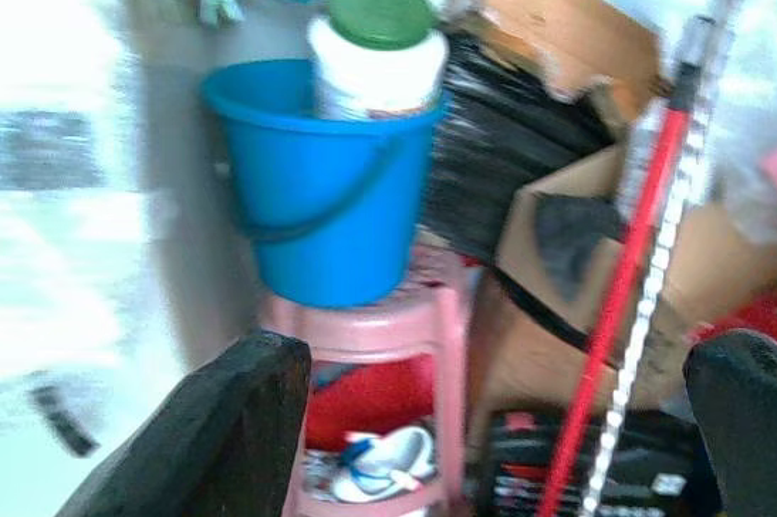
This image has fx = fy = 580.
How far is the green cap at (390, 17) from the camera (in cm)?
57.5
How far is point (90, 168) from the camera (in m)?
0.38
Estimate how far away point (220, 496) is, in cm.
6.7
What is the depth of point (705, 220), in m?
0.66
